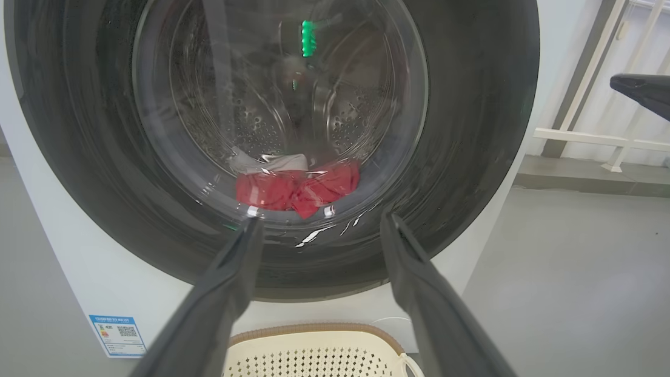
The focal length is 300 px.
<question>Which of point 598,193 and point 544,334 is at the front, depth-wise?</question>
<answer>Point 544,334</answer>
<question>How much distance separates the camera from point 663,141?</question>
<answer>137.6 cm</answer>
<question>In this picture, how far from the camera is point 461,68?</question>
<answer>29.9 cm</answer>
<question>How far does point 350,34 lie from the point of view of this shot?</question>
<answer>32.5 cm</answer>
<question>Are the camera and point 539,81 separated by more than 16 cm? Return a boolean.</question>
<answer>True</answer>
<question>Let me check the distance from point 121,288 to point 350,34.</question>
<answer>45.0 cm</answer>
